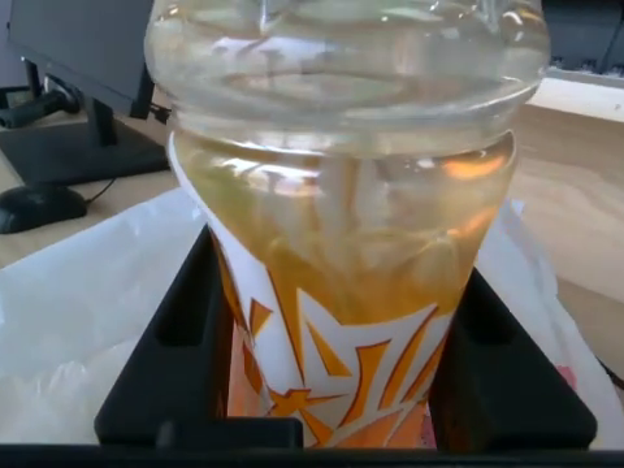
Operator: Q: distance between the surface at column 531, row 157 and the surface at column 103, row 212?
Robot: 368 mm
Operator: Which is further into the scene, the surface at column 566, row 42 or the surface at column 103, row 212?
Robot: the surface at column 566, row 42
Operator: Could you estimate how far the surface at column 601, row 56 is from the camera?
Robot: 1531 mm
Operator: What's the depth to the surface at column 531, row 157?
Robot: 359 mm
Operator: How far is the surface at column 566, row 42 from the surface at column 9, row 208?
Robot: 1839 mm
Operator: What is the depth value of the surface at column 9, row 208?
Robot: 318 mm
